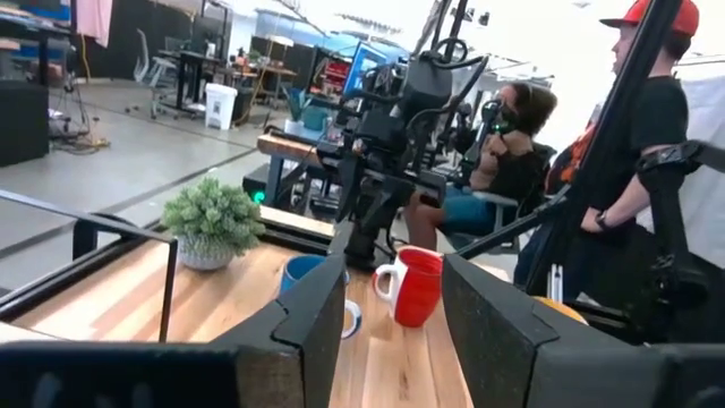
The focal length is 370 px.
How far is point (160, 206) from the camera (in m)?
2.743
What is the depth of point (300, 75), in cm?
507.5
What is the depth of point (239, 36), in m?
4.987
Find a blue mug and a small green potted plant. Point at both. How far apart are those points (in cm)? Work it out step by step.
Blue mug: at (292, 266), depth ≈ 48.8 cm
Small green potted plant: at (212, 217), depth ≈ 53.4 cm
Difference across the image ≈ 14.2 cm
Depth difference = 53.4 − 48.8 = 4.6 cm
Distance = √(difference across the image² + depth difference²) = √(14.2² + 4.6²) = 14.9 cm
